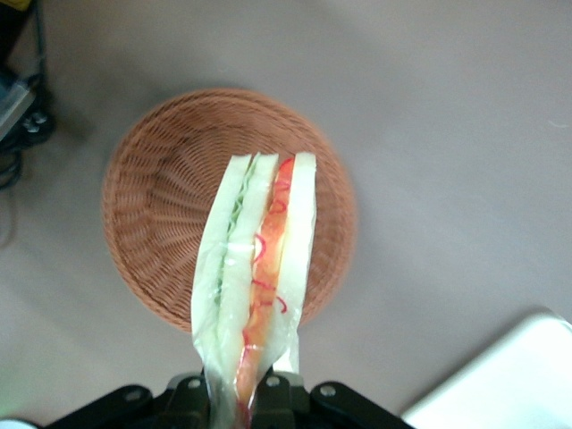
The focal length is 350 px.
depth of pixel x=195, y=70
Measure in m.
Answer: 0.409 meters.
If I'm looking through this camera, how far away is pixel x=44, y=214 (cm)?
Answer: 47.1 centimeters.
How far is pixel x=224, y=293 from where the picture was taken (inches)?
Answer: 5.1 inches.
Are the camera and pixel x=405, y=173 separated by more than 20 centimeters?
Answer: Yes.
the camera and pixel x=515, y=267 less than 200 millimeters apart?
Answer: No.
